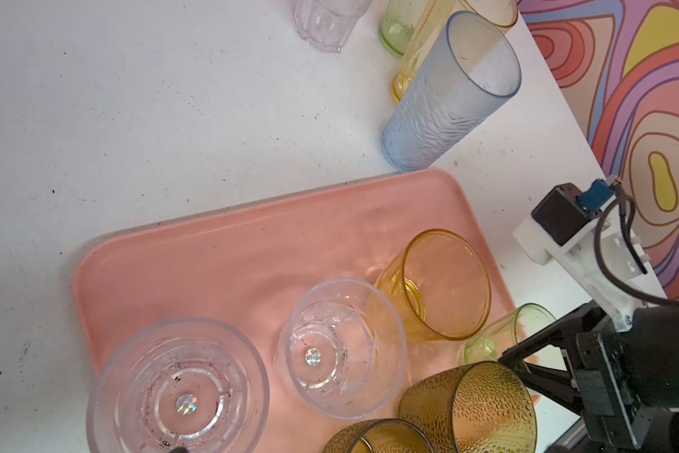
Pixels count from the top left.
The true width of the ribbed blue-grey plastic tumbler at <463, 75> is 7.3 cm.
